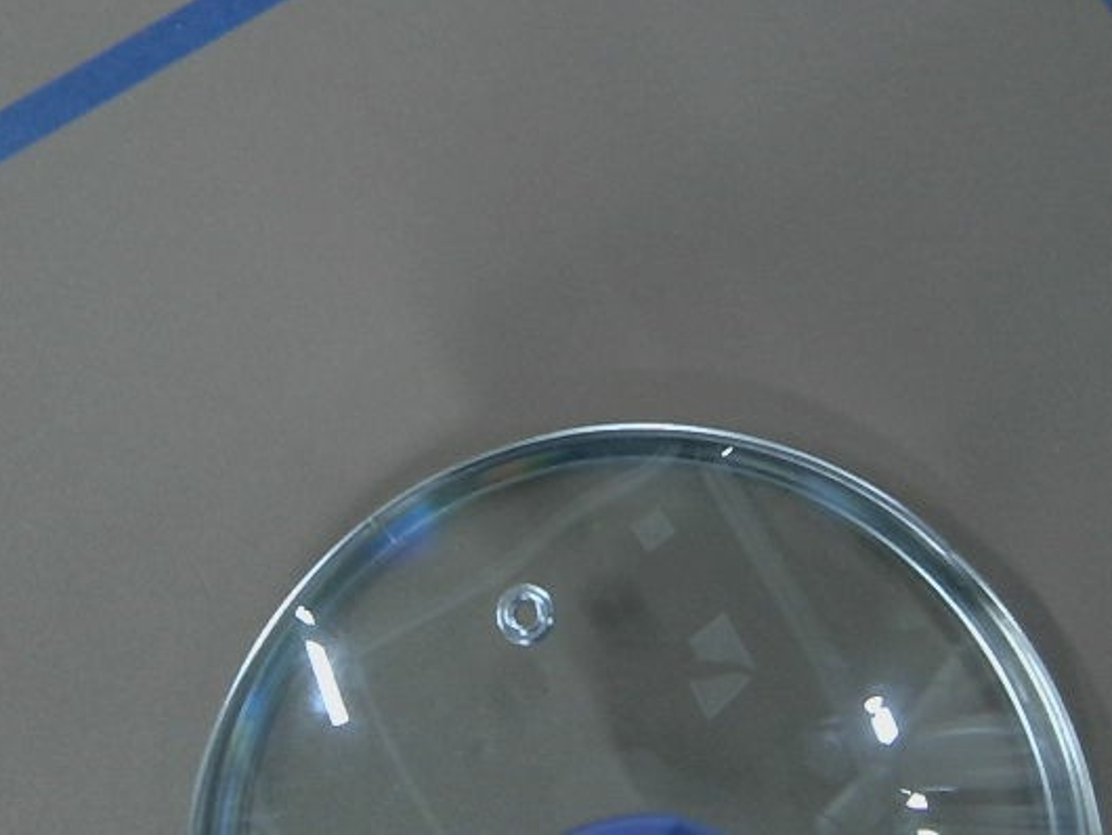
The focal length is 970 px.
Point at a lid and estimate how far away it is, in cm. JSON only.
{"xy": [626, 630], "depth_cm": 20.7}
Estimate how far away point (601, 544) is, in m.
0.208
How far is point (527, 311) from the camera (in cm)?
21.1
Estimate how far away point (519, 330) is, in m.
0.211
